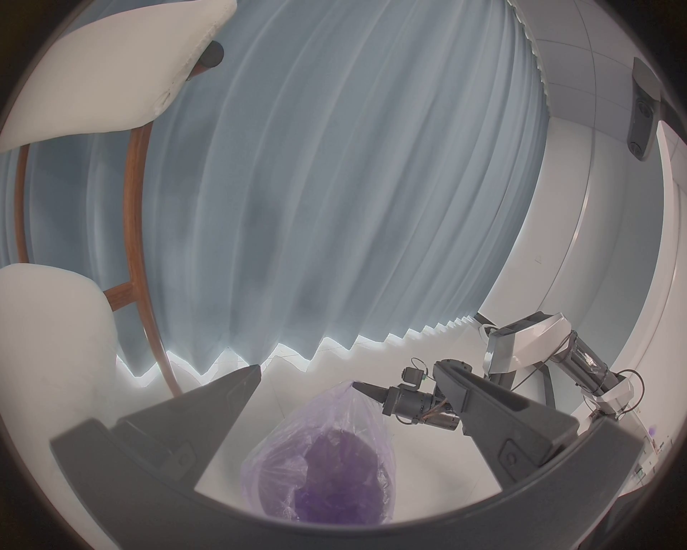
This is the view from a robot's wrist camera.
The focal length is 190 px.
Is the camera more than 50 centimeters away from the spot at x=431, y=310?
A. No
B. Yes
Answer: B.
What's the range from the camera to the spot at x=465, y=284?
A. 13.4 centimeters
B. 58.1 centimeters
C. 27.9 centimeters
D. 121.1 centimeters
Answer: D.
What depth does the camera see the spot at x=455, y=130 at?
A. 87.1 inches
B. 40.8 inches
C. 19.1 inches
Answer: C.
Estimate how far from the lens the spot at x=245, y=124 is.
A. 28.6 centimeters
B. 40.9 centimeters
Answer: A.
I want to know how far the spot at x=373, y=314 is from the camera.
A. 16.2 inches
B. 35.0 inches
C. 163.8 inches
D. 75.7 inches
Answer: B.
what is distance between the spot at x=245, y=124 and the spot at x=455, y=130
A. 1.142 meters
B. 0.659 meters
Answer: B.
